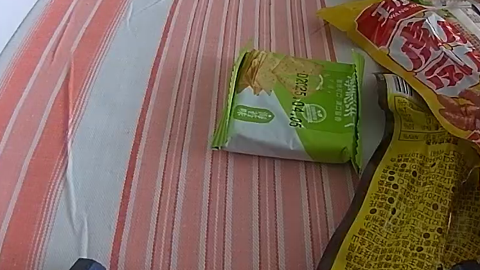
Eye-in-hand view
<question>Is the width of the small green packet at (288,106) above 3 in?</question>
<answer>nope</answer>
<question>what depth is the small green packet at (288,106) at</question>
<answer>5.8 in</answer>
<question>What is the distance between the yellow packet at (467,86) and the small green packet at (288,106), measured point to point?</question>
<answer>2.8 in</answer>
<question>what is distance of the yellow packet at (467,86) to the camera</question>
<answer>5.6 in</answer>
